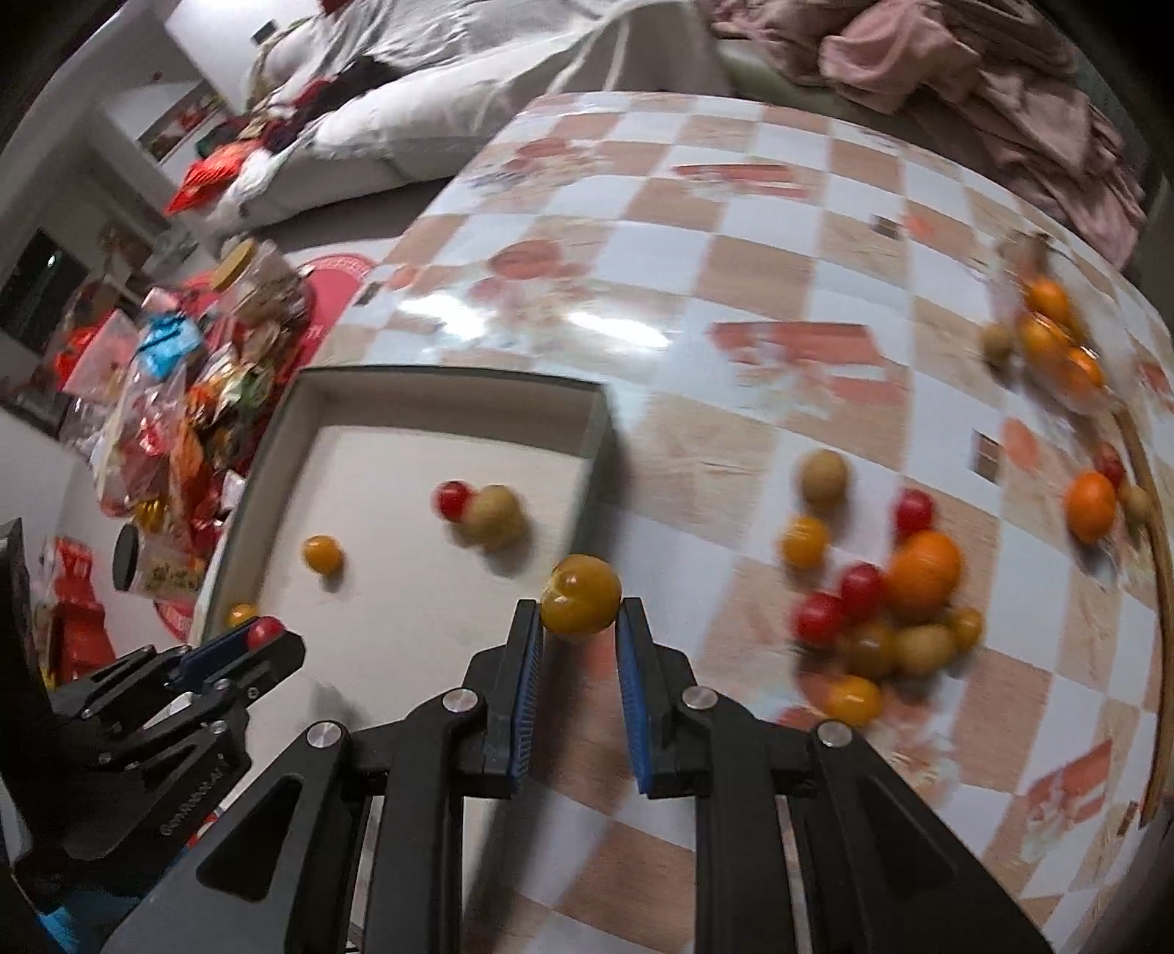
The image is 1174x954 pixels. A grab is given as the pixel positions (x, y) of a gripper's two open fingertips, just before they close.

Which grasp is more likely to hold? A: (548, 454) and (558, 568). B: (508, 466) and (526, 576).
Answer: B

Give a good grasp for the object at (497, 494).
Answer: [[470, 566], [536, 480]]

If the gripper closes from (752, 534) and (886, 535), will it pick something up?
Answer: No

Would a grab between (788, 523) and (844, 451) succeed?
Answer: No

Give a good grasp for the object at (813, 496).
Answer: [[779, 455], [856, 519]]

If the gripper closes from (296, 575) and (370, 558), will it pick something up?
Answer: Yes

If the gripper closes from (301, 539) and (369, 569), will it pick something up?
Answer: Yes

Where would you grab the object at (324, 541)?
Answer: [[320, 594], [342, 522]]

